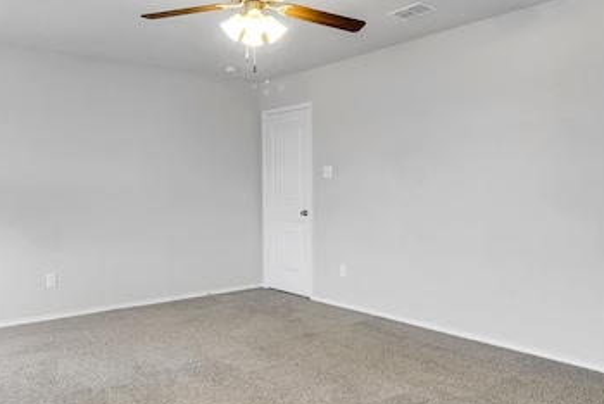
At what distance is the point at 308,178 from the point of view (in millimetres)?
5610

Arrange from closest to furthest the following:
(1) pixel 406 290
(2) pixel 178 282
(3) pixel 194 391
(3) pixel 194 391, (1) pixel 406 290, (2) pixel 178 282

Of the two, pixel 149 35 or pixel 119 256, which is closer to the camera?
pixel 149 35

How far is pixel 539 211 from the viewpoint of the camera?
3.75m

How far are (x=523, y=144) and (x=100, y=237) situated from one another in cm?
364

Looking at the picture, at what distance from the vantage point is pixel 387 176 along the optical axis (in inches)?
188

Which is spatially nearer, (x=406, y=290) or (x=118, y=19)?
(x=118, y=19)

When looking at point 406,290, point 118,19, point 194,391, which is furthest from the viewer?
point 406,290

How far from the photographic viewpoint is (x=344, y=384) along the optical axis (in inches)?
127

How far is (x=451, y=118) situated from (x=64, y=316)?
12.0ft

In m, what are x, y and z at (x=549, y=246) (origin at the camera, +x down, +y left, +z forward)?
(0.29, -1.63, 3.70)

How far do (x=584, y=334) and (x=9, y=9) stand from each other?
13.9 feet

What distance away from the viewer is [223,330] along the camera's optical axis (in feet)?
14.5

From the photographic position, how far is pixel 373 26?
413 centimetres

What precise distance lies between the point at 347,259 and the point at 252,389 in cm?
221

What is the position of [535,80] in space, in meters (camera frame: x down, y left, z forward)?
(-0.81, -1.56, 3.74)

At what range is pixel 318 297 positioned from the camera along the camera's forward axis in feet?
18.0

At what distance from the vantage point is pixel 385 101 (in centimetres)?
478

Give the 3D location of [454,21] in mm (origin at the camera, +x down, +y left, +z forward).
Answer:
(-1297, -1099, 4044)

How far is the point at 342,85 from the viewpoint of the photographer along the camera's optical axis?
5.19 metres

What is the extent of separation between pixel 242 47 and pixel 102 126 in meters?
1.50

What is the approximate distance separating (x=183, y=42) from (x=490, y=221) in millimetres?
2748
